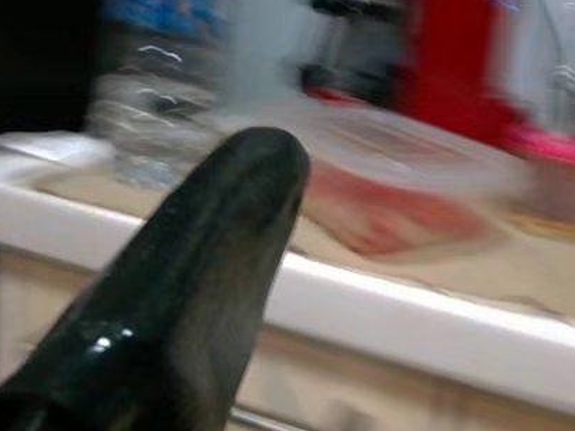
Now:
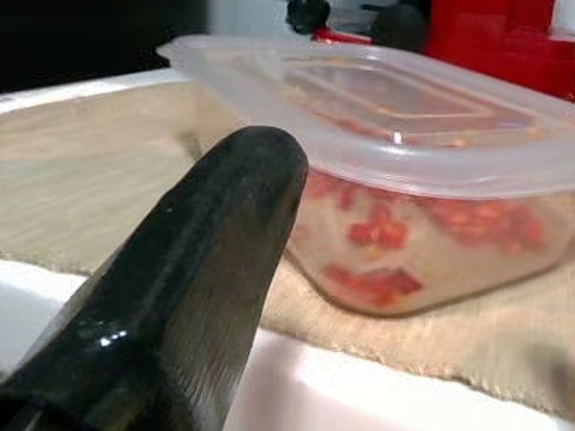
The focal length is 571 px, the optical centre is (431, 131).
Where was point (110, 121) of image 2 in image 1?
hidden
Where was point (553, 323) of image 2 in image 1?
[483, 271]
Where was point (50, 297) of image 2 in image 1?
hidden
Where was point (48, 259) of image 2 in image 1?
hidden
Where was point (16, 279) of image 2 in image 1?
hidden
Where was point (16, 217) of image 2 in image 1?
hidden
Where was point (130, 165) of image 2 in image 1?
hidden
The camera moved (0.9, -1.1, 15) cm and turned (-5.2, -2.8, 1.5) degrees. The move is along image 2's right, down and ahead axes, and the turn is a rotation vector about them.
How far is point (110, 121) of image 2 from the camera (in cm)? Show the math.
Match in image 1: hidden, so can't triangulate
Depth by eye ≈ 31.1 cm
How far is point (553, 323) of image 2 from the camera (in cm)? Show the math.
Match in image 1: (483, 271)
Lens distortion: small
Without the rotation = (483, 271) rotated by (5.2, 2.8, -1.5) degrees = (513, 216)
Parallax in y = 216 - 323 = -107 px
Pixels from centre = 216 - 131 = 85 px
Depth = (focal length × move down - pixels from centre × move ahead) / parallax = (571 × (-1.1) - 85 × 15) / (-107) = (-628.1 - 1275) / (-107) = -1903.1 / (-107) = 17.8 cm
